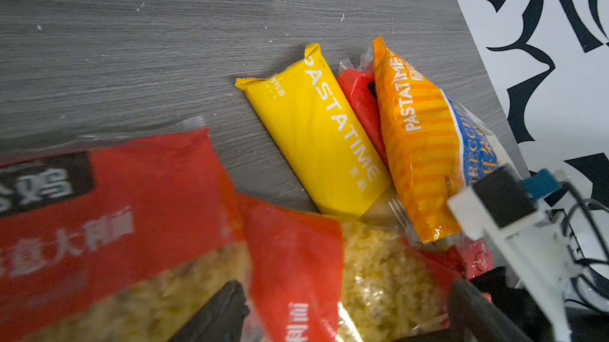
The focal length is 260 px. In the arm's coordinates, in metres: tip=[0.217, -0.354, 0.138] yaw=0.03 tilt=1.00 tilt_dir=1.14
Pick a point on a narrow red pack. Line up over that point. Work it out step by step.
Narrow red pack: pixel (359, 99)
Where the gripper would land: (270, 284)
Gap right in the picture ≈ 0.082 m
Gap up in the picture ≈ 0.155 m
Picture right, in the arm's axes = (cos(yaw), sin(yaw)) = (cos(0.03), sin(0.03)) = (1.000, 0.030)
Picture up, in the arm's axes = (-sin(yaw), cos(yaw)) = (-0.030, 1.000)
Move = gap right * picture right + gap up * picture up = 0.082 * (1.000, 0.030) + 0.155 * (-0.030, 1.000) = (0.077, 0.157) m
Target = tip + move = (0.217, -0.354) + (0.077, 0.157) = (0.294, -0.197) m
Length of the move = sqrt(0.077^2 + 0.157^2) = 0.175 m
Lined up to begin with (within 0.02 m)? 0.175 >= 0.02, so no
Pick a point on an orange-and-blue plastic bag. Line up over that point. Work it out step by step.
Orange-and-blue plastic bag: pixel (417, 135)
Where the gripper would land: (270, 284)
Gap right in the picture ≈ 0.109 m
Gap up in the picture ≈ 0.106 m
Picture right, in the arm's axes = (cos(yaw), sin(yaw)) = (cos(0.03), sin(0.03)) = (1.000, 0.030)
Picture up, in the arm's axes = (-sin(yaw), cos(yaw)) = (-0.030, 1.000)
Move = gap right * picture right + gap up * picture up = 0.109 * (1.000, 0.030) + 0.106 * (-0.030, 1.000) = (0.106, 0.109) m
Target = tip + move = (0.217, -0.354) + (0.106, 0.109) = (0.323, -0.245) m
Length of the move = sqrt(0.106^2 + 0.109^2) = 0.152 m
Lined up to begin with (within 0.02 m)? 0.152 >= 0.02, so no
